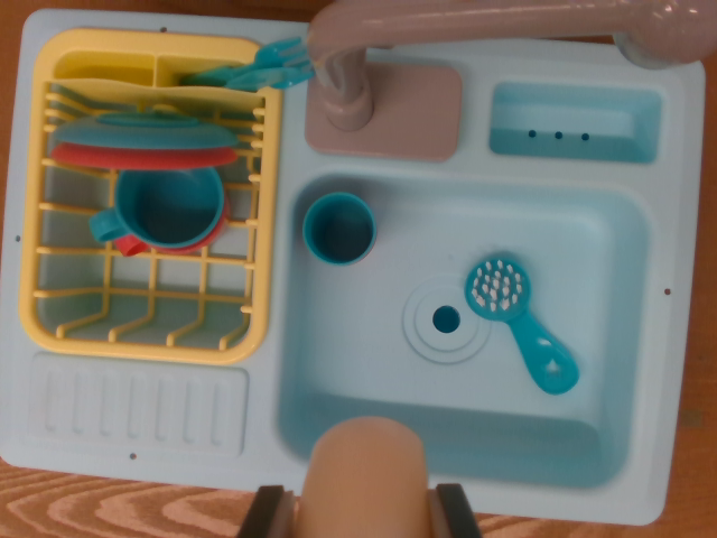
Taking error as where the robot ended minus where it should be, in image x increasing rightward: if it should be at the drain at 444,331 but ended at the mauve faucet, is the error negative or positive?
A) positive B) negative
-> A) positive
If I exchange the positions of the teal cup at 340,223 and the mauve faucet, which way does the mauve faucet travel in this photo, right or left?
A) left B) right
-> A) left
In image coordinates where y increases downward, which object has the bigger y value: the mauve faucet or the teal cup?
A) the teal cup B) the mauve faucet
-> A) the teal cup
If air were blown at the yellow dish rack at 81,308 from the outside inward toward the photo's middle, which way would the yellow dish rack at 81,308 be pushed, left or right?
A) right B) left
-> A) right
If only a small saucer is free to put one down on, which would fit on it less easily, the drain or the yellow dish rack at 81,308?
A) the drain B) the yellow dish rack
-> B) the yellow dish rack
Would someone be mistaken to describe the yellow dish rack at 81,308 as bigger than the drain?
A) yes B) no
-> B) no
